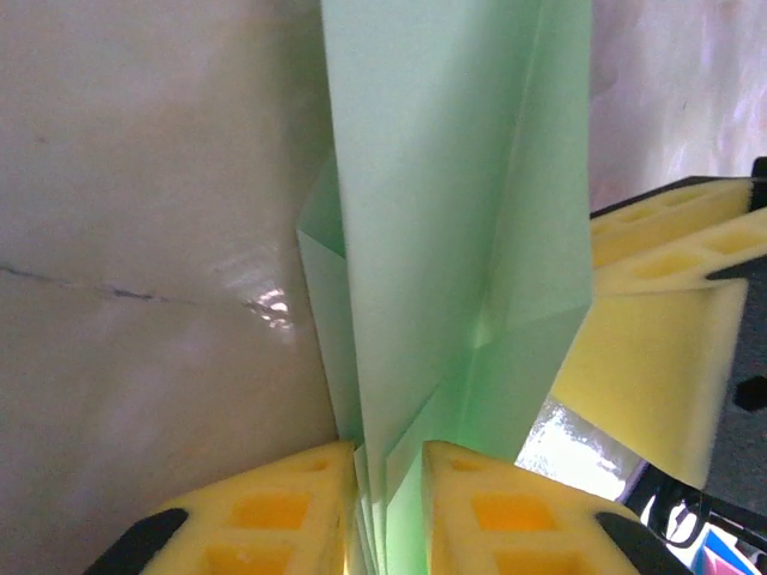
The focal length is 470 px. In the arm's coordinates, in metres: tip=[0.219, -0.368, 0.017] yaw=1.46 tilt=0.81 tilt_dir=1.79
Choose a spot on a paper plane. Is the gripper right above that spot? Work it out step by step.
Paper plane: at (444, 216)
Going straight down, the gripper lands at: (388, 433)
Error right in the picture ~ 0.013 m
Error up in the picture ~ 0.044 m
Picture right, in the arm's axes = (cos(yaw), sin(yaw)) = (cos(1.46), sin(1.46)) = (0.111, 0.994)
Picture up, in the arm's axes = (-sin(yaw), cos(yaw)) = (-0.994, 0.111)
Move = error right * picture right + error up * picture up = 0.013 * (0.111, 0.994) + 0.044 * (-0.994, 0.111) = (-0.042, 0.018) m
Goal = tip + move = (0.219, -0.368) + (-0.042, 0.018) = (0.177, -0.350) m
Length of the move = sqrt((-0.042)**2 + 0.018**2) = 0.046 m
Lined up (within 0.02 m)? 0.046 >= 0.02, so no
